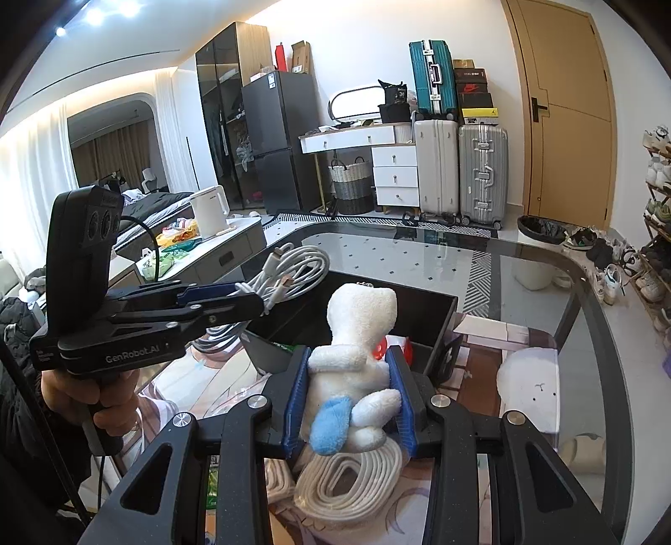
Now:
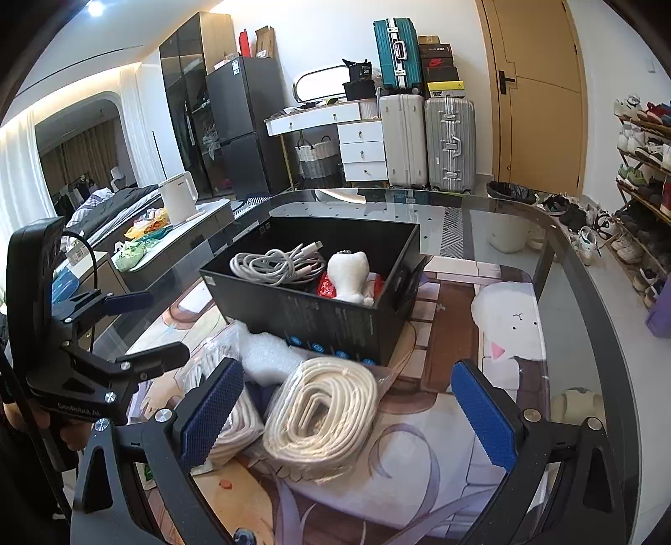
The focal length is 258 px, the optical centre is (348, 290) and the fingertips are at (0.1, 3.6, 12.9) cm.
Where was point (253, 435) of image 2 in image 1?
[285, 494]
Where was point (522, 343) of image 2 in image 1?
[540, 414]
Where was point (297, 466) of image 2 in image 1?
[322, 521]
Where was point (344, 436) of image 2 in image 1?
[369, 500]
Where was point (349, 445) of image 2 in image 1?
[372, 507]
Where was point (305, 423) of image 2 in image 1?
[334, 485]
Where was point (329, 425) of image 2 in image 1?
[356, 489]
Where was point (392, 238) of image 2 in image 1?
[433, 313]
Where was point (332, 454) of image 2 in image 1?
[356, 515]
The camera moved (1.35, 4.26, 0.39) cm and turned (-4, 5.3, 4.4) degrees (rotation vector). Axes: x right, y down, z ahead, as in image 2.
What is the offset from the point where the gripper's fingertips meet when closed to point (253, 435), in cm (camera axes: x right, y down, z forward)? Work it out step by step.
Match in image 1: (285, 494)
Lens distortion: too large to triangulate
Depth by eye ≈ 13.2 cm
Right of the camera ≈ -5.8 cm
Down from the camera ≈ 8.9 cm
Offset = (right, down, depth) - fingertips = (-5.8, 8.9, 13.2) - (0.1, 3.6, 12.9) = (-5.9, 5.3, 0.3) cm
Is that point where the fingertips would close? no
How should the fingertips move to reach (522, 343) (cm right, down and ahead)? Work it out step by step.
Match in image 1: (540, 414)
Lens distortion: too large to triangulate
Depth by eye ≈ 18.7 cm
Right of the camera ≈ 15.4 cm
Down from the camera ≈ 4.7 cm
Offset = (right, down, depth) - fingertips = (15.4, 4.7, 18.7) - (0.1, 3.6, 12.9) = (15.3, 1.1, 5.8) cm
Is that point where the fingertips would close? no
